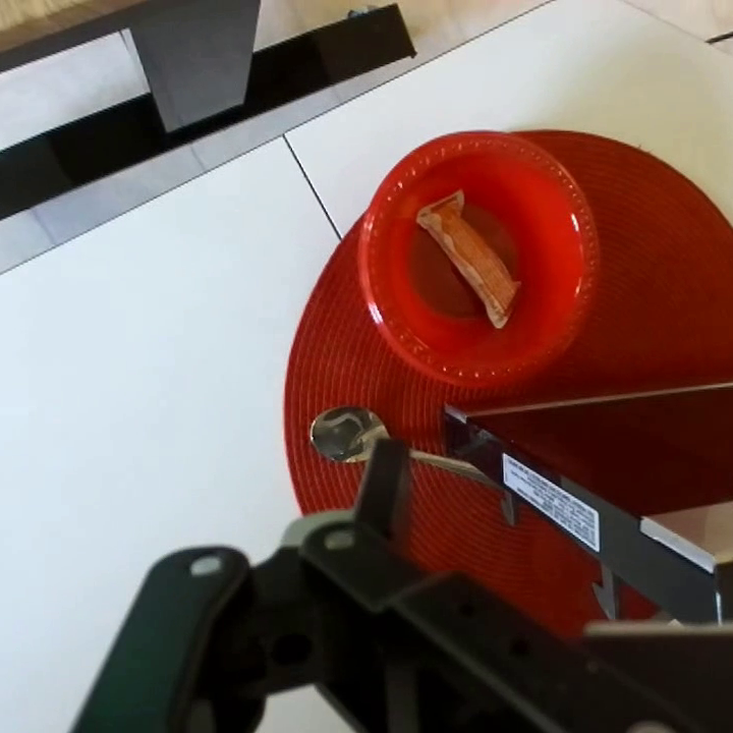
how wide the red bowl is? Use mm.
around 147 mm
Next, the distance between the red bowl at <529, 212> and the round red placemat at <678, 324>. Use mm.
around 149 mm
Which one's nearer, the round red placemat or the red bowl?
the red bowl
